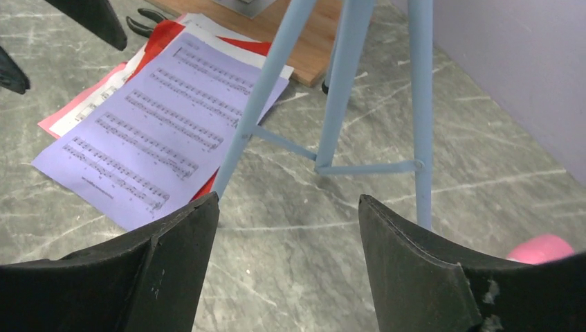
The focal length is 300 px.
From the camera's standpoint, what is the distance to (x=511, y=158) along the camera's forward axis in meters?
0.42

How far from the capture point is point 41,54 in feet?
1.63

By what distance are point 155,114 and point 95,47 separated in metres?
0.20

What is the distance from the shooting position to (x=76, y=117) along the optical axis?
43.0 cm

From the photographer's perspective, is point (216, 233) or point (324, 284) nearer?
point (324, 284)

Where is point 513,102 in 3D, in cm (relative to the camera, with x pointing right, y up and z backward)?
(34.3, 9.8, -45.5)

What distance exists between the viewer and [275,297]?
1.051ft

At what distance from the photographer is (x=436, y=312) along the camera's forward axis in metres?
0.07

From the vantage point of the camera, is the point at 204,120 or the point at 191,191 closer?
the point at 191,191

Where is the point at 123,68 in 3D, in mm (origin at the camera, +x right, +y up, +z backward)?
(-272, 155, -481)

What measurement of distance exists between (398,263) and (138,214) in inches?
13.51

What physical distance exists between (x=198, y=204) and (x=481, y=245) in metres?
0.36

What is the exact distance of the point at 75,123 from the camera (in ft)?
1.39

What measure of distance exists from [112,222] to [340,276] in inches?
10.75

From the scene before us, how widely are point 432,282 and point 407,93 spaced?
463mm

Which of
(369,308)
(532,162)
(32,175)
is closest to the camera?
(369,308)

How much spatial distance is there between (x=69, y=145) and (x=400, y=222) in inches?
17.71

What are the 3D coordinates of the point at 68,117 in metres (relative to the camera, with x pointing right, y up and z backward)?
(-0.322, 0.069, -0.430)

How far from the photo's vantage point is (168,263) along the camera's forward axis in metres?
0.09

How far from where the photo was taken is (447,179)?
1.316ft

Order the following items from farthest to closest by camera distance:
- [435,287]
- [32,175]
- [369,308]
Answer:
1. [32,175]
2. [369,308]
3. [435,287]

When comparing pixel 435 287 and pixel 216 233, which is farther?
pixel 216 233

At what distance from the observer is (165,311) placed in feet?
0.30
